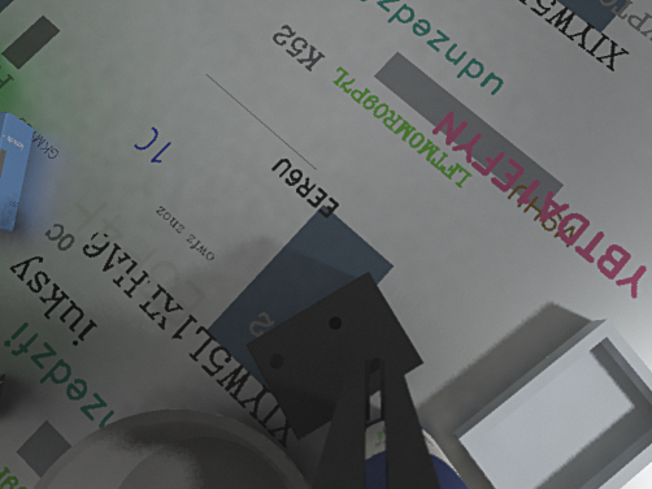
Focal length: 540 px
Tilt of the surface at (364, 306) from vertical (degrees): 90
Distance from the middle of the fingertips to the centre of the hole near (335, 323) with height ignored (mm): 23
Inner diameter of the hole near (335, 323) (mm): 6
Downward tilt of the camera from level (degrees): 79
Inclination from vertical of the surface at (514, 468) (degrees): 90
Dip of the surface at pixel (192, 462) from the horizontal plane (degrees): 0
